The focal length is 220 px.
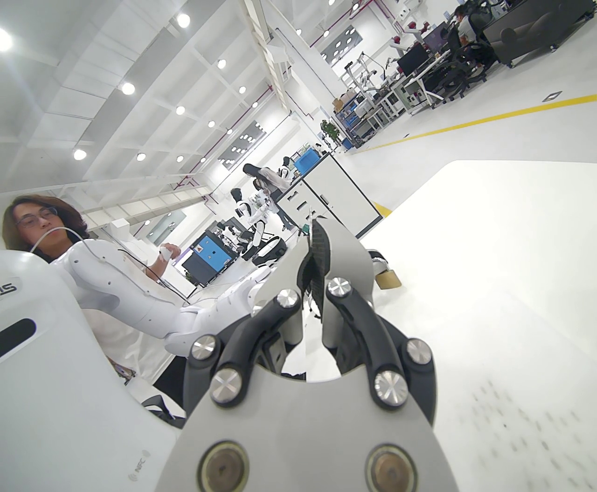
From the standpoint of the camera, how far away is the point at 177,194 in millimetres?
5969

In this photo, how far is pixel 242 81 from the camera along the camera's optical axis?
5.192 metres

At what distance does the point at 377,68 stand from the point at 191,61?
15.603ft

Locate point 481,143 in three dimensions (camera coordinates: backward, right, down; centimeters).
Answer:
(-202.7, 168.0, -87.1)

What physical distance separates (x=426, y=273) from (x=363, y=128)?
667.7 cm

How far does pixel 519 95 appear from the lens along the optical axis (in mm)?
2126

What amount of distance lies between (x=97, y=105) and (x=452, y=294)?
444.1 centimetres

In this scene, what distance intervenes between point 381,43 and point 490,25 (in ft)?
12.988

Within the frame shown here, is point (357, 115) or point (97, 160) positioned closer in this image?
point (97, 160)

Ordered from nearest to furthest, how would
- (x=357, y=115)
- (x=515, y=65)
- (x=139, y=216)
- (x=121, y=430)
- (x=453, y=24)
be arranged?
(x=121, y=430)
(x=515, y=65)
(x=453, y=24)
(x=139, y=216)
(x=357, y=115)

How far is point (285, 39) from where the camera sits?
14.767 feet

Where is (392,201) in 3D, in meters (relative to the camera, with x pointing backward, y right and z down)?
(-2.528, 1.013, -0.391)

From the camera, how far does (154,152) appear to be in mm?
4715

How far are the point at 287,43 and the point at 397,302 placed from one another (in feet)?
19.501

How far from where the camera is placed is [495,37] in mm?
2726

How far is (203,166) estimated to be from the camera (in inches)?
238.89

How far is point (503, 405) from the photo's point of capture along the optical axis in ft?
0.629

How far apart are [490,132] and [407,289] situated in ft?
8.367

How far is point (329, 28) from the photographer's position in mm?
5739

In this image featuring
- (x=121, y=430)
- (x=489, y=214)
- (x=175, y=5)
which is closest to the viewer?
(x=121, y=430)

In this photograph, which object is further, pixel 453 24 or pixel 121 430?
pixel 453 24

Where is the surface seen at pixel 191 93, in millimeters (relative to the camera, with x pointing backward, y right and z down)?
(-4216, -2210, -2817)

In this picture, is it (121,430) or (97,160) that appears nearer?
(121,430)
